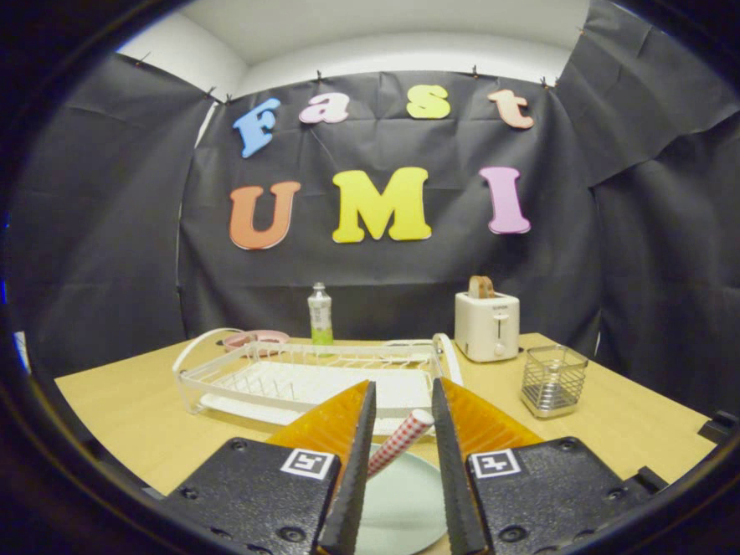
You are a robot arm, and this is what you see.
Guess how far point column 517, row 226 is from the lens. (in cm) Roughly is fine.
84 cm
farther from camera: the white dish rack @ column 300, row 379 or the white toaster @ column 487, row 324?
the white toaster
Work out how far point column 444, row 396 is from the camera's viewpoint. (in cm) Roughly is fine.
12 cm
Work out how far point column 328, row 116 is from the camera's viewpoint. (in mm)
951 mm
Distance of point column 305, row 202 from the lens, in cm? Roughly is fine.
94 cm
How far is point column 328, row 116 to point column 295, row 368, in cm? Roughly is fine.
109 cm
